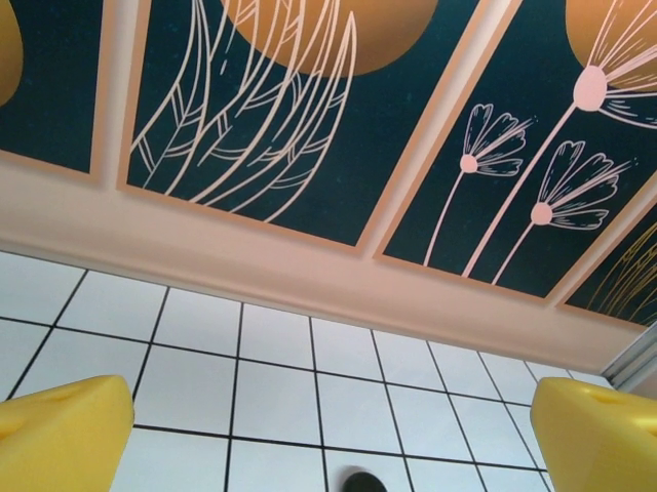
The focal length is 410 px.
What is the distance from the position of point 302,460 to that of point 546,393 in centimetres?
38.4

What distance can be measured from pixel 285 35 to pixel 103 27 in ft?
0.593

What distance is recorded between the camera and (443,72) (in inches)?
17.89

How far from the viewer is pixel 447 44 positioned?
1.437ft

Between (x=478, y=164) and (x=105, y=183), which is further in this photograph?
(x=478, y=164)

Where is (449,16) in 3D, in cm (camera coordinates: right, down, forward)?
(12.9, -24.3, 42.2)

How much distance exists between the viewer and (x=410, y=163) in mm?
514

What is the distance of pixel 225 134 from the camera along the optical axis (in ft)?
1.548

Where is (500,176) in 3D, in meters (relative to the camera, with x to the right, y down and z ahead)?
(0.231, -0.095, 0.537)

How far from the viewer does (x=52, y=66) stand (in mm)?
414

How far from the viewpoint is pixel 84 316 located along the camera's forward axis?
455 mm

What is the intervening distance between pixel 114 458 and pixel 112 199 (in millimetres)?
482

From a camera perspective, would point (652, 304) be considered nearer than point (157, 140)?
No

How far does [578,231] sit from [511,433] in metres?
0.309

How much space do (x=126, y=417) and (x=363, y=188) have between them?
1.512ft

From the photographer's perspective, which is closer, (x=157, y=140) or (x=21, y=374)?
(x=21, y=374)

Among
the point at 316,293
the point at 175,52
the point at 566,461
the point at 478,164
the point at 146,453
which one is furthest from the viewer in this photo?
the point at 316,293

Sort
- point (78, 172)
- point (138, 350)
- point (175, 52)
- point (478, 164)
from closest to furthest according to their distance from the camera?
point (175, 52) → point (138, 350) → point (78, 172) → point (478, 164)

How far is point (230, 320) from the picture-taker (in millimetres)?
532

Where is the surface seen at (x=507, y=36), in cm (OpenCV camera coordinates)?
(19.8, -23.2, 43.9)

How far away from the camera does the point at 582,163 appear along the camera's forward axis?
21.17 inches

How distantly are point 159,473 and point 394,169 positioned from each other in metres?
0.413

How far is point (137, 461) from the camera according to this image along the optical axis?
356 millimetres
